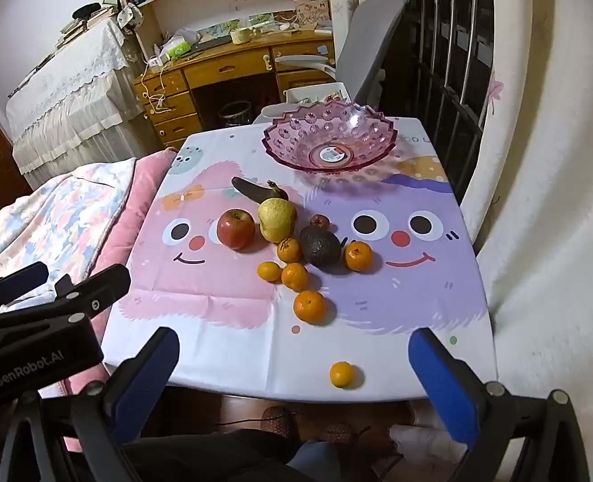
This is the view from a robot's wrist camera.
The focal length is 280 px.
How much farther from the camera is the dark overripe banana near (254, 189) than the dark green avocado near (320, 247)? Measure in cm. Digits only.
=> 12.0
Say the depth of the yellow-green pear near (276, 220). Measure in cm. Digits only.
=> 42.2
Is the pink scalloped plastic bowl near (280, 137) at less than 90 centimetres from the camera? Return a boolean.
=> true
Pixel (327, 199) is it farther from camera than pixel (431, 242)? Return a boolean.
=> true
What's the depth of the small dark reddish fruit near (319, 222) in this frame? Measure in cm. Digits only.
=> 45.9
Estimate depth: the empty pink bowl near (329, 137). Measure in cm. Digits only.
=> 62.5
